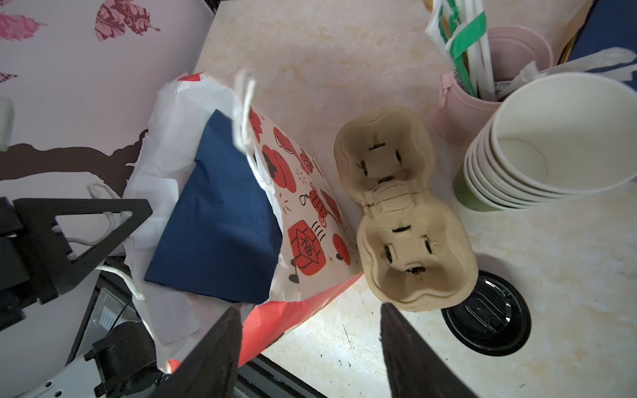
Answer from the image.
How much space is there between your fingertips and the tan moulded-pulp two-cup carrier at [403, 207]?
~19 cm

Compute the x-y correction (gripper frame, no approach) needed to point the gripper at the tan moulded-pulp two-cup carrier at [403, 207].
10 cm right; 4 cm down

